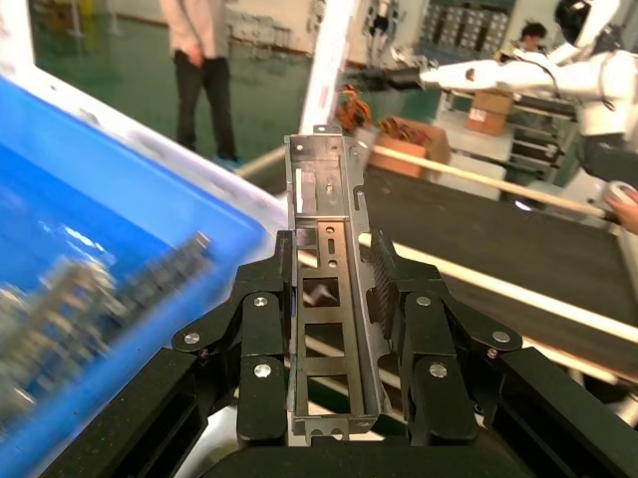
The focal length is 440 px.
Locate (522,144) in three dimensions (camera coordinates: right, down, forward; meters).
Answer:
(1.518, -0.702, 3.269)

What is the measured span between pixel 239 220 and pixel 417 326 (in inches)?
11.84

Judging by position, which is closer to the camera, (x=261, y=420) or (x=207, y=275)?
(x=261, y=420)

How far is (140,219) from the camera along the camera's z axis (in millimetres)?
433

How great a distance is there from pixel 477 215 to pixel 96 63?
443.1 cm

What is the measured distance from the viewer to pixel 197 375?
99 millimetres

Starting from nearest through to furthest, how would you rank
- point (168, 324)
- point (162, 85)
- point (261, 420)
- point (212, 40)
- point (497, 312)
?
point (261, 420), point (168, 324), point (497, 312), point (212, 40), point (162, 85)

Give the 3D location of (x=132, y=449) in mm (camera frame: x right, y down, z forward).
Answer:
(-35, 39, 78)

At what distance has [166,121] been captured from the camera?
3.773m

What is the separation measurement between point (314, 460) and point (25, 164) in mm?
504

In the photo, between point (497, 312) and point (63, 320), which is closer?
point (63, 320)

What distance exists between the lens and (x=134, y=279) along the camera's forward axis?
334mm

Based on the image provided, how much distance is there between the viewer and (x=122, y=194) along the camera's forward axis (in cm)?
43.1

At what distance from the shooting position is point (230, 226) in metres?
0.397

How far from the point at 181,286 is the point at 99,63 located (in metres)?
4.899

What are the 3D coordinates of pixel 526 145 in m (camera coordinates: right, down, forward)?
(1.546, -0.694, 3.266)

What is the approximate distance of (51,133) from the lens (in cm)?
43.8

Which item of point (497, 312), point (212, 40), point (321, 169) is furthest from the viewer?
point (212, 40)

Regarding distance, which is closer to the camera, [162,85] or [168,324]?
[168,324]

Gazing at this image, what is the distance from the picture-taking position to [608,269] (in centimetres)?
114.2

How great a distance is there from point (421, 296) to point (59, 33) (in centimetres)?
590.9

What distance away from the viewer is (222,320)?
0.113 metres
